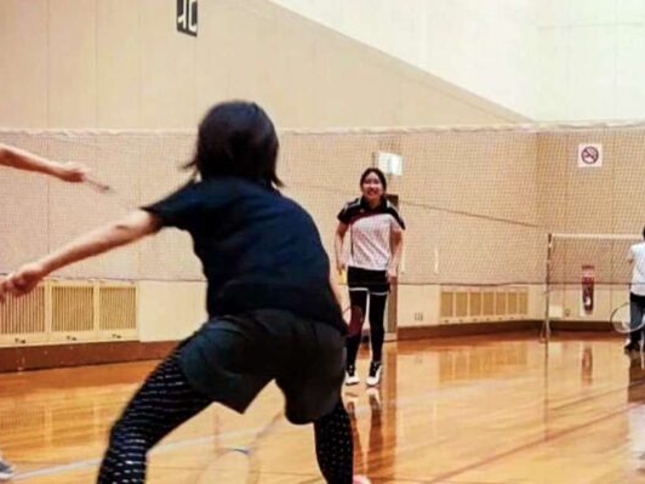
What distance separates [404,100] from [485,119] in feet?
14.7

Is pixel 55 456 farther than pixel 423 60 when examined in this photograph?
No

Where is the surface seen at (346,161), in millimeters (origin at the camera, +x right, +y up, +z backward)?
(328, 1110, -17872)

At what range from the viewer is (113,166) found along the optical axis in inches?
467

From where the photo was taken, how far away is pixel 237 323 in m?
3.38

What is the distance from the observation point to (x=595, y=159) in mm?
11802

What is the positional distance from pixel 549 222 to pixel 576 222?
3.21 m

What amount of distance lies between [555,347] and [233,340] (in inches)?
683

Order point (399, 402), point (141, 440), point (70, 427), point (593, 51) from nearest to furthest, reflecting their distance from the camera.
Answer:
point (141, 440)
point (70, 427)
point (399, 402)
point (593, 51)

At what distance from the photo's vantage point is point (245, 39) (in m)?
16.6

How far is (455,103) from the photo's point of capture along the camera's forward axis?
962 inches

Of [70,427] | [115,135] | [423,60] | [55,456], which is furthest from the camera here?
[423,60]

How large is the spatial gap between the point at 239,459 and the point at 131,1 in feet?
28.7

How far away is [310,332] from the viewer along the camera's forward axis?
3.45 m

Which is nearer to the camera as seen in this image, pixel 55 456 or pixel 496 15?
pixel 55 456

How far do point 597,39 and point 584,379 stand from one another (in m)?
16.6

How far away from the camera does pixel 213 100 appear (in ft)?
52.8

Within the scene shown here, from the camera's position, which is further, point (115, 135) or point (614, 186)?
point (614, 186)

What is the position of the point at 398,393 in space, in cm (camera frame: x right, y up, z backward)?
(64, -128, -1091)

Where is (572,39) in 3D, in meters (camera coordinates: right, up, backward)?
(5.52, 4.47, -28.35)

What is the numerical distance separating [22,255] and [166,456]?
5.29m

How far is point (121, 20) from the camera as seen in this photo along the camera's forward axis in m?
14.4

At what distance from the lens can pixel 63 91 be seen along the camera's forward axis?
44.4 ft
